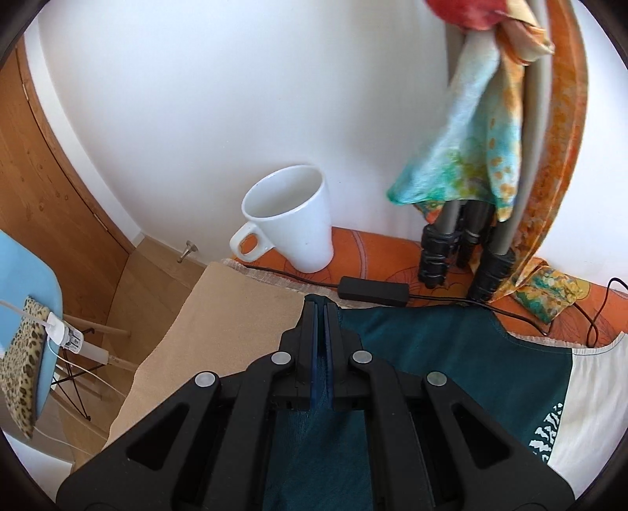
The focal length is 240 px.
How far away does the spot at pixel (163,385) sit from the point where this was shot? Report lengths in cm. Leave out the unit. 20.6
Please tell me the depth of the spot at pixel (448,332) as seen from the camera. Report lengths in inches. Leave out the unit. 6.7
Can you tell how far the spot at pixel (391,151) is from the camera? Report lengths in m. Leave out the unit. 0.190
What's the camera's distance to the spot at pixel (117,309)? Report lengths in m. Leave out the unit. 0.872
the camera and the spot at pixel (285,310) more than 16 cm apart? yes
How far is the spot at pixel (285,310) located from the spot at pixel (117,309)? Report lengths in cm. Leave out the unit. 117.2
